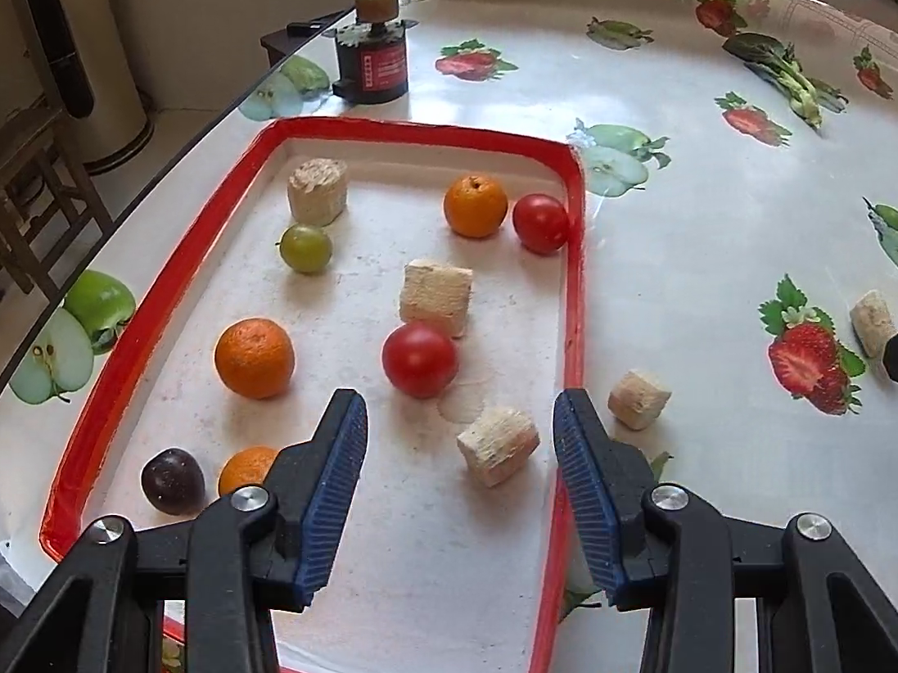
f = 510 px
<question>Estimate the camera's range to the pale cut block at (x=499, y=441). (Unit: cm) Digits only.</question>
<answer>18.0</answer>
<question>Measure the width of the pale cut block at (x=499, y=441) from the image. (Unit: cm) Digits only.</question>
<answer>3.0</answer>
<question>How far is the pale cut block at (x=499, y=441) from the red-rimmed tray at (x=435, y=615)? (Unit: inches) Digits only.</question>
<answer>2.8</answer>
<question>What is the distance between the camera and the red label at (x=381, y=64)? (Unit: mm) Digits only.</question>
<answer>363</answer>
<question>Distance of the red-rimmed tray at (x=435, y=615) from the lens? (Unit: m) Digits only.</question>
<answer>0.155</answer>
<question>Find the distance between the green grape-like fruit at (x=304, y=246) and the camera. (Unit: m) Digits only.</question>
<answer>0.250</answer>
